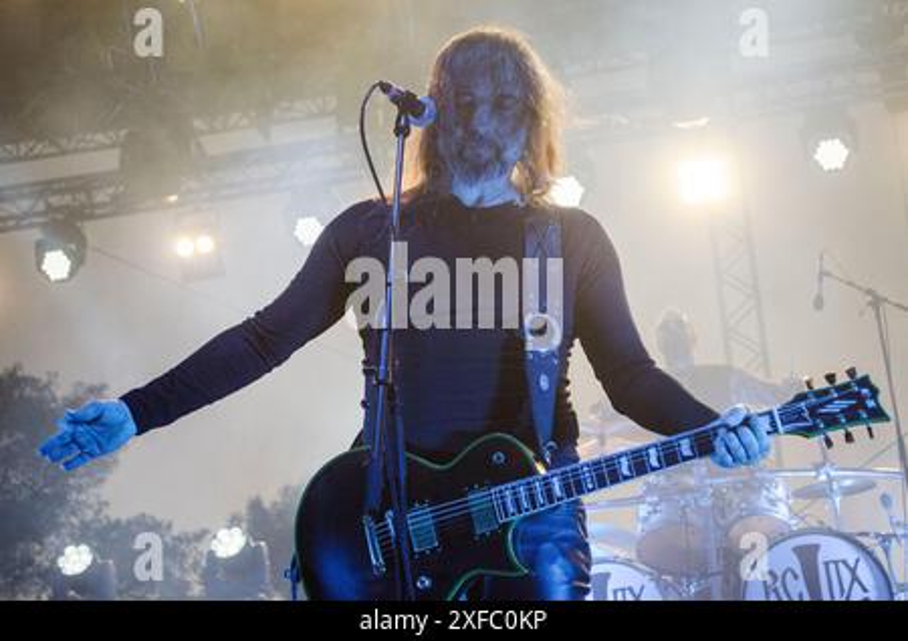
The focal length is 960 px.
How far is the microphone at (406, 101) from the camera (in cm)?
255.3
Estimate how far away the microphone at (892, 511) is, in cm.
679.3
